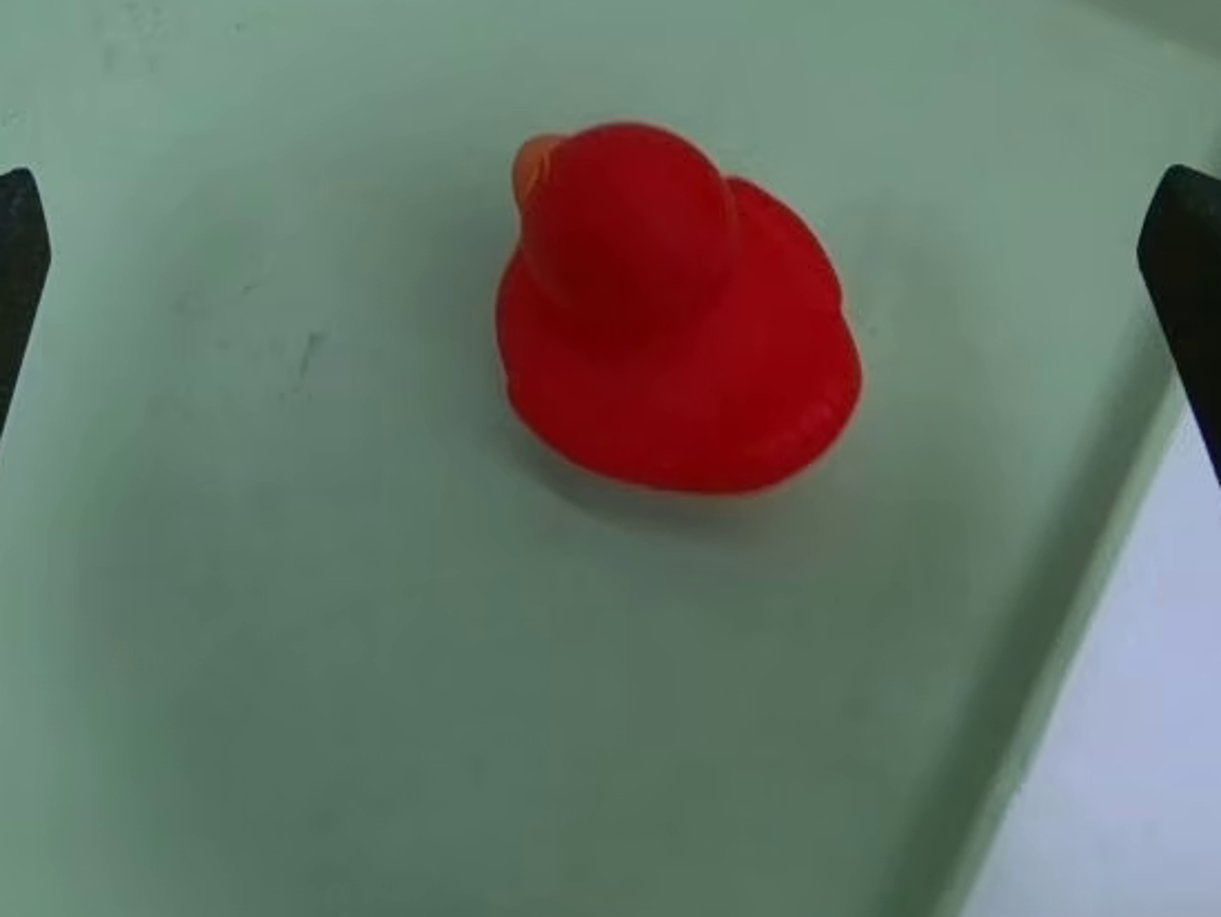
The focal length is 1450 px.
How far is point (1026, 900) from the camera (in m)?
0.18
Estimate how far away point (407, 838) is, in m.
0.19
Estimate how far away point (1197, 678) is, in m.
0.19
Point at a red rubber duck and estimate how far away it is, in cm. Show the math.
Position in the image: (675, 325)
Edge pixels: (500, 288), (853, 334)
Apparent span = sqrt((853 - 500)^2 + (334 - 288)^2) = 356 px
Real span ≈ 4.6 cm
Depth = focal length * real span / apparent span = 1450 * 4.6 / 356 = 18.7 cm
